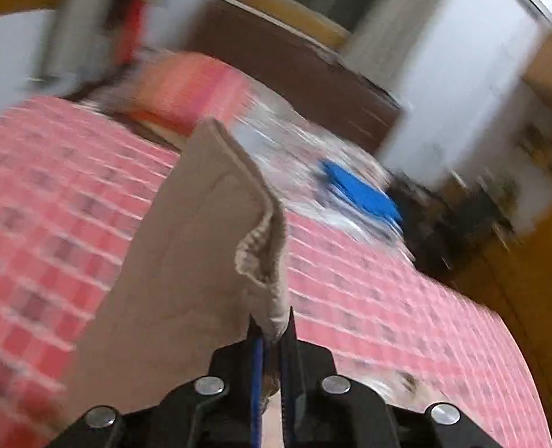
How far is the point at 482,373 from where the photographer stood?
0.66 meters

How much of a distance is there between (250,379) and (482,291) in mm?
2426

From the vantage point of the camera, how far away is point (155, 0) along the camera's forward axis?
194.4cm

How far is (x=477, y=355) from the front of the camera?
70.1cm

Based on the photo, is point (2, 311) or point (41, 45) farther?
point (41, 45)

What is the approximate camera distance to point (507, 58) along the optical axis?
93.30 inches

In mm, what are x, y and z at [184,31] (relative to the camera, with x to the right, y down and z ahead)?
(-750, -1587, 2537)

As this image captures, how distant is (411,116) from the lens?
2723 millimetres

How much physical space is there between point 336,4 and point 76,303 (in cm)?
286.0

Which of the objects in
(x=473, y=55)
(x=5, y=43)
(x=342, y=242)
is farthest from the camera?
(x=473, y=55)

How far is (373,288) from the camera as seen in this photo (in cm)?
70.2

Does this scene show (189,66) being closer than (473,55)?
Yes

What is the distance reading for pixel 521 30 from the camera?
220.4 centimetres

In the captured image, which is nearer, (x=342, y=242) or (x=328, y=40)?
(x=342, y=242)

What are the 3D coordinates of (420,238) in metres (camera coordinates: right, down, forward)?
(0.951, 0.099, 2.204)

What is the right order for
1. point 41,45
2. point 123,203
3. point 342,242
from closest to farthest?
point 123,203 < point 342,242 < point 41,45

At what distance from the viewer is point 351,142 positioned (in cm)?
277.6

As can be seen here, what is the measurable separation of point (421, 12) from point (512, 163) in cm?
163.8

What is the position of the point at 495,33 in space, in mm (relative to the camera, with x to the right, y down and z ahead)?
(1880, -1611, 2258)

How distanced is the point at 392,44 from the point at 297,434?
282.1 centimetres

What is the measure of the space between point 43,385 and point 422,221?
7.937 feet

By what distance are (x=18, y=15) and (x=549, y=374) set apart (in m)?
3.16

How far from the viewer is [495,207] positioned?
2147mm
